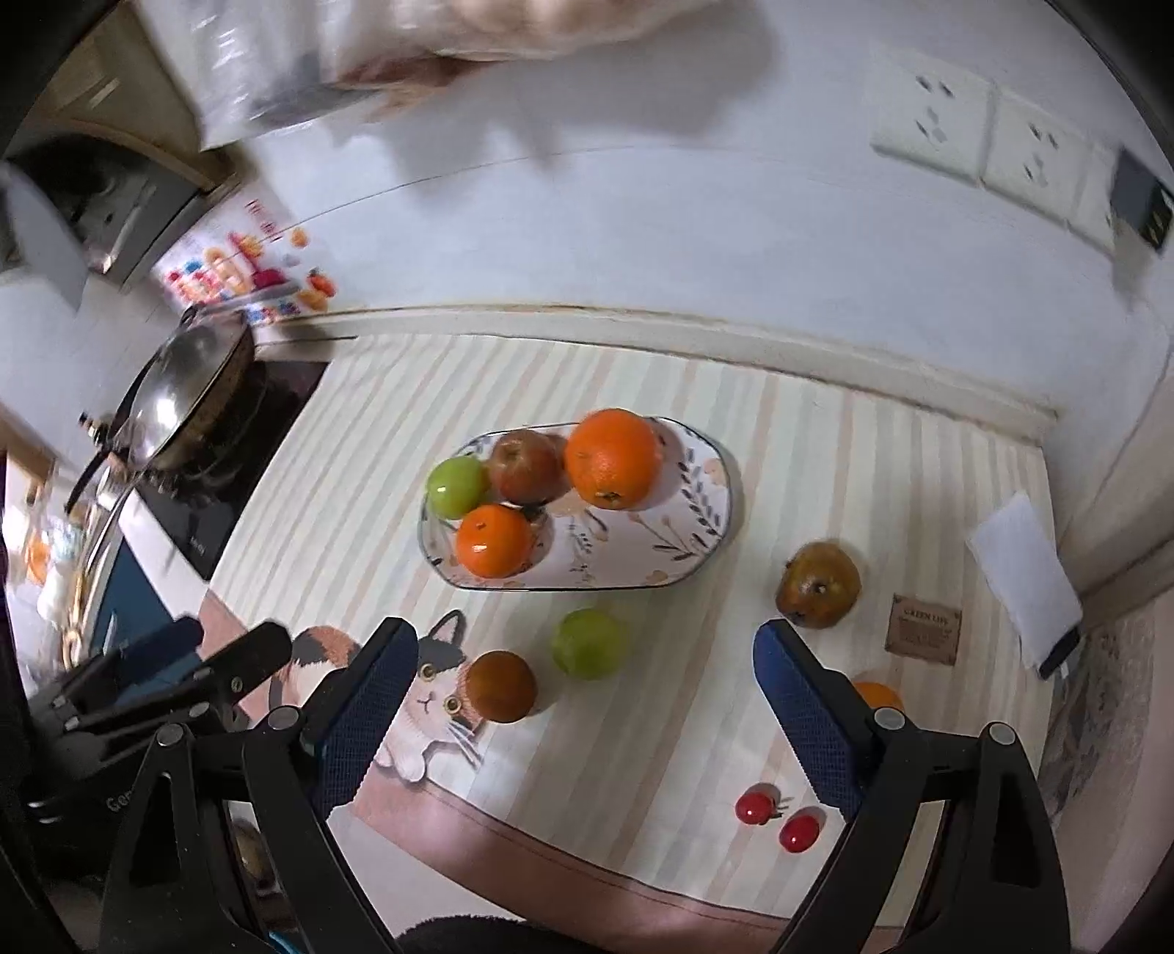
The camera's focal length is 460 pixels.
1. Looking at the green apple, how wide is it? Reply in plain English.
It's about 5.4 cm across.
2. How far does the green apple located at (x=591, y=643) sit from the floral oval plate located at (x=690, y=507)? Reply in plain English.
Approximately 14.5 cm.
3. Which is farther out, the green apple or the floral oval plate? Reply in plain English.
The floral oval plate is the more distant one.
4. How far off is the brown pear located at (x=819, y=585) from the small brown card located at (x=923, y=630)? Reply in plain English.
12.9 cm or so.
5. Depth to the brown pear, please. Reply in plain English.
Around 26.9 cm.
